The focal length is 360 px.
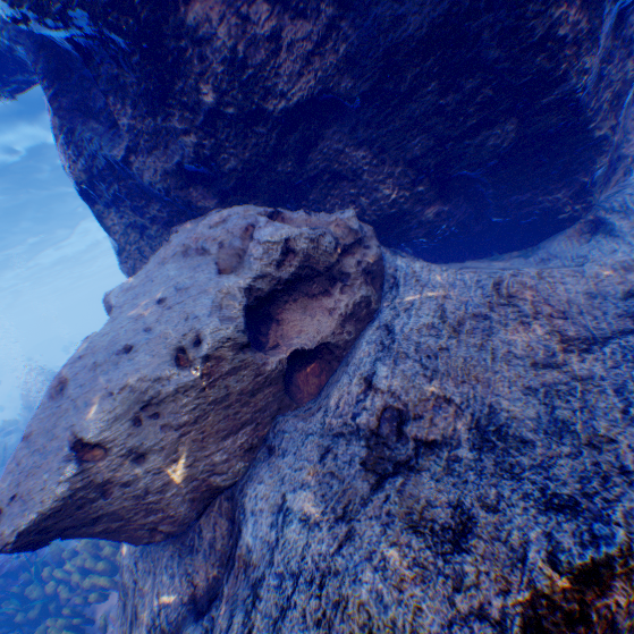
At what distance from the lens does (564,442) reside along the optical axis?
204 cm

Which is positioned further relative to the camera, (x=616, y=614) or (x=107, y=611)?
(x=107, y=611)

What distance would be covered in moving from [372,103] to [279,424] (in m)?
3.15

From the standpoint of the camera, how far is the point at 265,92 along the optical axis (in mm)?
3371

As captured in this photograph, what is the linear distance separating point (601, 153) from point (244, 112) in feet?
12.2

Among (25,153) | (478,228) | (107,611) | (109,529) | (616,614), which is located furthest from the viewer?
(25,153)

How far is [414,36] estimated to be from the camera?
303 centimetres

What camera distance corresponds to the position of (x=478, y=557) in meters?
1.66

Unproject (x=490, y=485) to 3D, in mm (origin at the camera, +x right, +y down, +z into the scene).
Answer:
(937, 917, 1940)

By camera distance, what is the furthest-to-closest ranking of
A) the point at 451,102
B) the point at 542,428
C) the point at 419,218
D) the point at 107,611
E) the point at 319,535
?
the point at 107,611
the point at 419,218
the point at 451,102
the point at 542,428
the point at 319,535

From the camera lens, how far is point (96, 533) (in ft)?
9.45

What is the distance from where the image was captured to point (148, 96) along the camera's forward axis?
130 inches

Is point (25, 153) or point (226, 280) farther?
point (25, 153)

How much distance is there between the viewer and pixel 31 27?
2767 millimetres

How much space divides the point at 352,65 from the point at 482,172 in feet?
6.17

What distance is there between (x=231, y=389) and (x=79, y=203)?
27068 mm

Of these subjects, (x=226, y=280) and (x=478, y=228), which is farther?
(x=478, y=228)

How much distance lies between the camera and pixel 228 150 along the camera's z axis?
12.2 feet

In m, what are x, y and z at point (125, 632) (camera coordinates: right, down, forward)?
(-1.66, 2.73, 3.00)

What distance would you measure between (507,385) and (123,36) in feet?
13.0

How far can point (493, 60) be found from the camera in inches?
121

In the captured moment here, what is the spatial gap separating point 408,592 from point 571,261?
383 centimetres

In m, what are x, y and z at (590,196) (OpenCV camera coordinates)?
(3.22, -1.41, 4.39)
